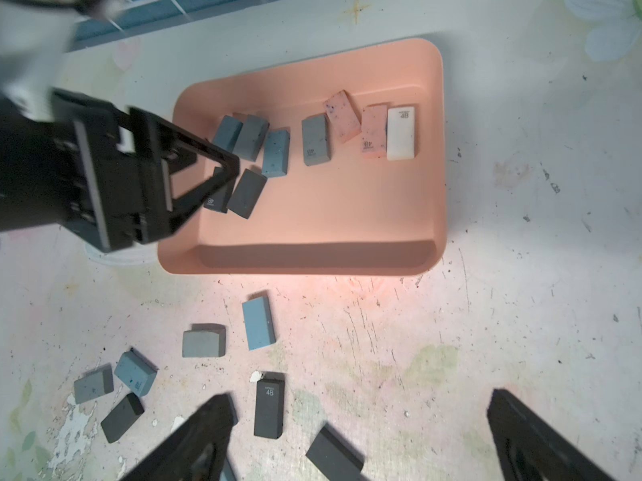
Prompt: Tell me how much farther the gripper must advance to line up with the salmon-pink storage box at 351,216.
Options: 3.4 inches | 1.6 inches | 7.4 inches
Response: 7.4 inches

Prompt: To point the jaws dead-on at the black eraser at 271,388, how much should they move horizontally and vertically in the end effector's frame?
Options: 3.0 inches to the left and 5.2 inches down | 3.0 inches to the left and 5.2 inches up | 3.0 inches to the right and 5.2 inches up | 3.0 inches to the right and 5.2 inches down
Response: 3.0 inches to the left and 5.2 inches down

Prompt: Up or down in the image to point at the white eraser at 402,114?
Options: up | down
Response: up

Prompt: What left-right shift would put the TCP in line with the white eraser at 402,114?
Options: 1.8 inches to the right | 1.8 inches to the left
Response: 1.8 inches to the right

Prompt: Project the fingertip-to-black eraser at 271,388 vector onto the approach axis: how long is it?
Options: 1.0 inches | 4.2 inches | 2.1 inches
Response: 4.2 inches

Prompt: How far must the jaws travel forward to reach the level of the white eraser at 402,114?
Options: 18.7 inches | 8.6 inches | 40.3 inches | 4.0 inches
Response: 8.6 inches

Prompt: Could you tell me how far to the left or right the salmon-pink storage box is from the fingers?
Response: 0.1 inches to the left

